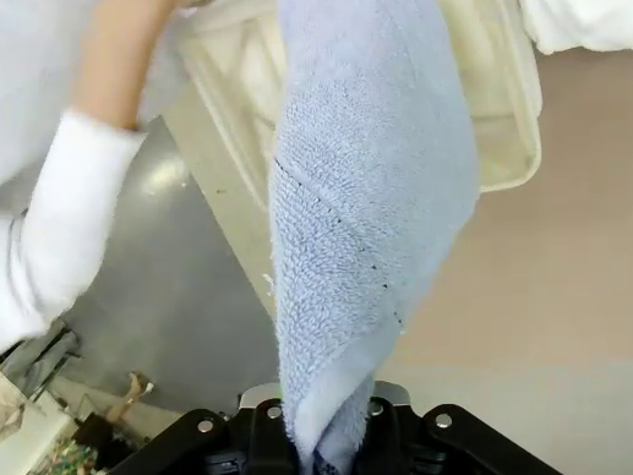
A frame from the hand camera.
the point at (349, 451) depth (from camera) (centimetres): 10
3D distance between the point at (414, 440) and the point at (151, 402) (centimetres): 452
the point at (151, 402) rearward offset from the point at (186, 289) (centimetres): 146
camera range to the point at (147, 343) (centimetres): 320
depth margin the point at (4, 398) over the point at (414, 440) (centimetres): 297
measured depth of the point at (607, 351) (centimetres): 53
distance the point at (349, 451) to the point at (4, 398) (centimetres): 431
